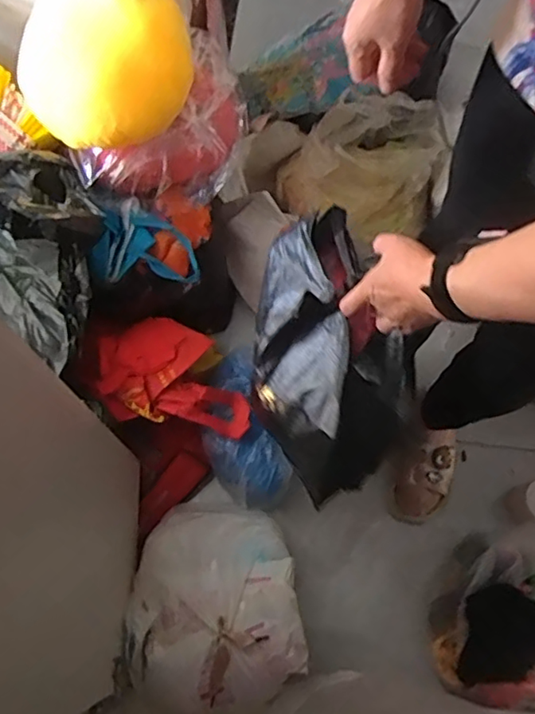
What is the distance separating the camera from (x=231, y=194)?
4.122 ft

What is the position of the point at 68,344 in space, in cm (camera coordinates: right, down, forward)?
(-32.7, -2.0, 93.8)

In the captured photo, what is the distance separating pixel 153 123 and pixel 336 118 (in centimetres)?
49.6

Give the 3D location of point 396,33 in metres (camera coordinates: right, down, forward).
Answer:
(0.123, -0.307, 0.543)

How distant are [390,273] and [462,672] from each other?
0.756m

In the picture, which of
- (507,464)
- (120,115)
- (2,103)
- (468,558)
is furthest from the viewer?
(507,464)

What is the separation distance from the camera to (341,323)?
0.723 m

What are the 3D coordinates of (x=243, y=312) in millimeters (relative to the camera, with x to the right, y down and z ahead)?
(-54, -98, 1276)

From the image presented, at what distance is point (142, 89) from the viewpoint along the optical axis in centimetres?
81.0

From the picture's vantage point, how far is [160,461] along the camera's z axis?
3.448 feet

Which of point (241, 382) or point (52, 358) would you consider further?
point (241, 382)

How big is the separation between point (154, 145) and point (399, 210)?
57.8 centimetres

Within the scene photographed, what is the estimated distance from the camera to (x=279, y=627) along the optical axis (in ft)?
2.665

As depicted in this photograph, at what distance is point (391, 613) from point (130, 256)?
2.669 ft

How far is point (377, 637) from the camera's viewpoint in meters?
1.047

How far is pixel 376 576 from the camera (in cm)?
112.0

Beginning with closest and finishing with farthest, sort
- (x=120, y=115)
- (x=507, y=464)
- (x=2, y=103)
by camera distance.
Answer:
1. (x=120, y=115)
2. (x=2, y=103)
3. (x=507, y=464)

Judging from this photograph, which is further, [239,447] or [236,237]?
[236,237]

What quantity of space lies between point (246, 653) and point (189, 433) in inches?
16.21

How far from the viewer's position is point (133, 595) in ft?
2.866

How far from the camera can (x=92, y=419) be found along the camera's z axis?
91.6 cm

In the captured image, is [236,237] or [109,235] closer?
[109,235]

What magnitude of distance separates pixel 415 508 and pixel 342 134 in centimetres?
77.6
